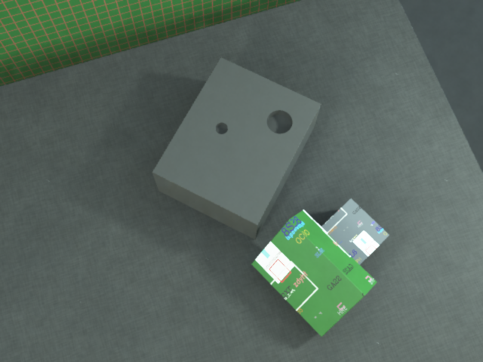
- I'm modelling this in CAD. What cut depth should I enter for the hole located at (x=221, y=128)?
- 0.8 cm.
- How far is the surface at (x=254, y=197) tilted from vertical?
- 90°.
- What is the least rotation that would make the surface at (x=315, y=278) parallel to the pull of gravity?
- 43°.
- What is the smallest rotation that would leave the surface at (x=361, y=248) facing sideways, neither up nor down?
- 90°.
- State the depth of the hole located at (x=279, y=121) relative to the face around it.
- 1.5 cm.
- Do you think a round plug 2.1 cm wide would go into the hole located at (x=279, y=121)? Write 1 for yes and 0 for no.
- 1
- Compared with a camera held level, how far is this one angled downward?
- 71°.
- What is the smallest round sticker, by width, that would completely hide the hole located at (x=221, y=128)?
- 1.6 cm.
